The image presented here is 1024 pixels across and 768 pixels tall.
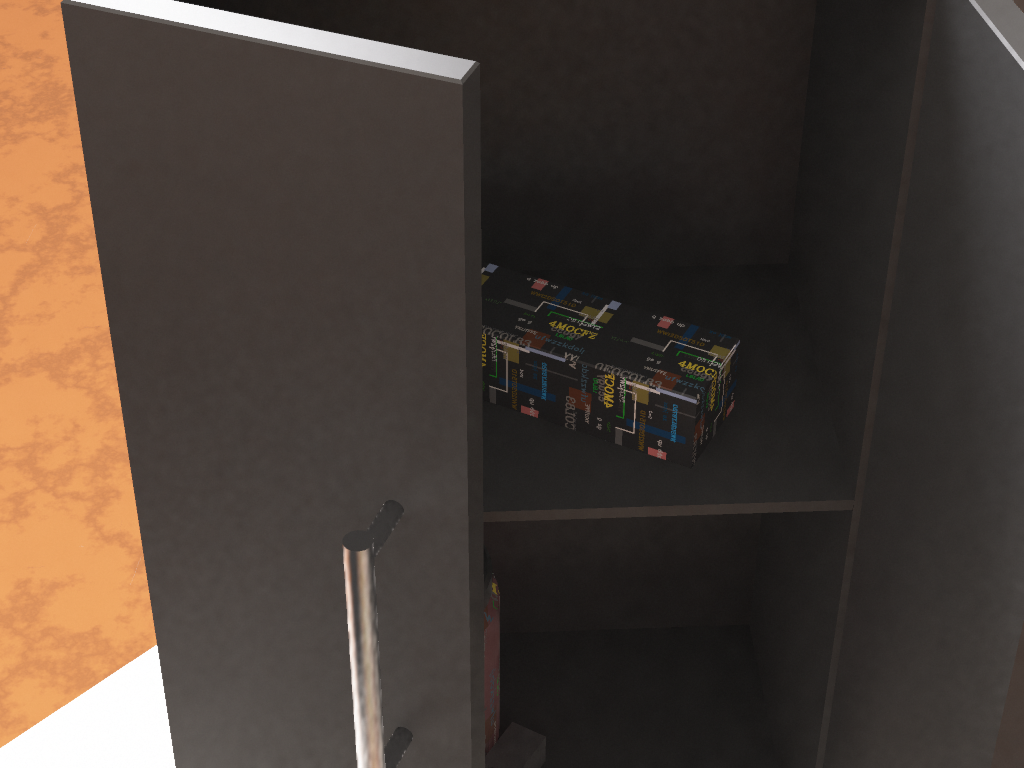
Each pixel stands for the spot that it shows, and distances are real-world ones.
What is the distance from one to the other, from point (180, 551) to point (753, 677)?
0.391m

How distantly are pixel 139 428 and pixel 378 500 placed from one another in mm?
98

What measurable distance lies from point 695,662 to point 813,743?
0.159m

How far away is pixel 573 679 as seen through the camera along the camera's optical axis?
1.068 m

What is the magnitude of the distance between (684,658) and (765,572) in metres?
0.073

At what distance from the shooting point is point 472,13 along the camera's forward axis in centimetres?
86.2

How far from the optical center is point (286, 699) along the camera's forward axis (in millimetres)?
821

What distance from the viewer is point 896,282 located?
2.460 feet

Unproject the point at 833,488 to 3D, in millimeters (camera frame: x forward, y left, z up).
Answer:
(826, -131, -43)

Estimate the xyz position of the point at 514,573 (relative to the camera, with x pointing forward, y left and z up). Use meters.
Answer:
(1.068, -0.001, -0.100)

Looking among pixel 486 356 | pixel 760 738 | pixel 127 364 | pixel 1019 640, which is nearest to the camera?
pixel 1019 640

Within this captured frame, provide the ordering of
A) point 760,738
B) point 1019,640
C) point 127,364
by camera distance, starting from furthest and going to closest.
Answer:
point 760,738 → point 127,364 → point 1019,640

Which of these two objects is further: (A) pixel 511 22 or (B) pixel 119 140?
(A) pixel 511 22

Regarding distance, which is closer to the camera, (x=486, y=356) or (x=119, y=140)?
(x=119, y=140)

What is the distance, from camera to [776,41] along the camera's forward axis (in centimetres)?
87.8

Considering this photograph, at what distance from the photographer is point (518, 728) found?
1.017 metres

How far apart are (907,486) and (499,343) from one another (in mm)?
184

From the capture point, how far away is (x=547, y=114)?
0.895 meters

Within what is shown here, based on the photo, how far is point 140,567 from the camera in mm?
2067

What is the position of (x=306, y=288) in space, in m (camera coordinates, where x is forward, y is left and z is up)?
(0.683, 0.069, 0.032)

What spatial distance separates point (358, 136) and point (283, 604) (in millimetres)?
225

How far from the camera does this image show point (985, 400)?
2.226 feet

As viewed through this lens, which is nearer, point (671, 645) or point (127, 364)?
point (127, 364)
